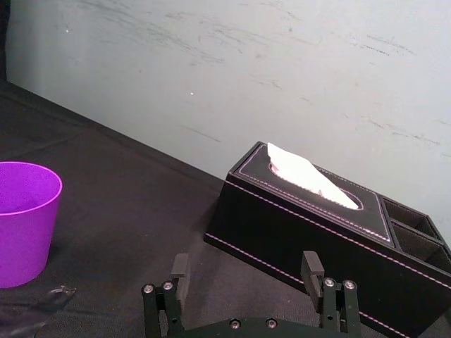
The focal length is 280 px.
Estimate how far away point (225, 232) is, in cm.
30.8
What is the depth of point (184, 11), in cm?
63.0
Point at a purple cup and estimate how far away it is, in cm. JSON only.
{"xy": [30, 186], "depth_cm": 22.6}
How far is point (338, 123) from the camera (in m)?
0.603
